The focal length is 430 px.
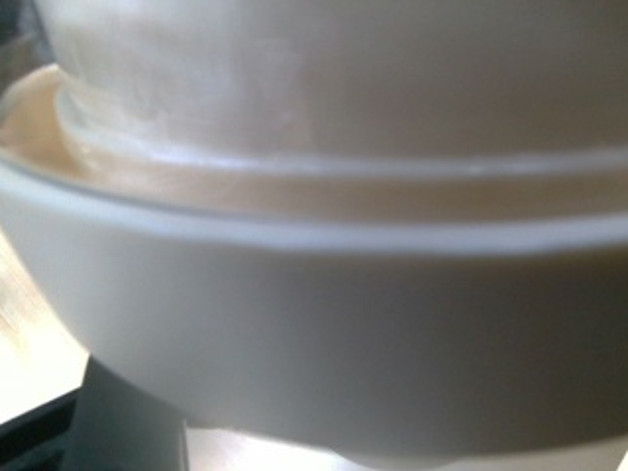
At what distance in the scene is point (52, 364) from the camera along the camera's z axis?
0.273 m

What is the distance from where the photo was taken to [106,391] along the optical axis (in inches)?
2.30

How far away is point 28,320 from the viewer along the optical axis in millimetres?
310

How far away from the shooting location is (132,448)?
0.050 m

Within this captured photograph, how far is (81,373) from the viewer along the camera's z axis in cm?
26.3

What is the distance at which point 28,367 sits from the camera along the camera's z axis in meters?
0.274

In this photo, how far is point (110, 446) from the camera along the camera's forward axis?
0.164 feet

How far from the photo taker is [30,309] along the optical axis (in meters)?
0.321
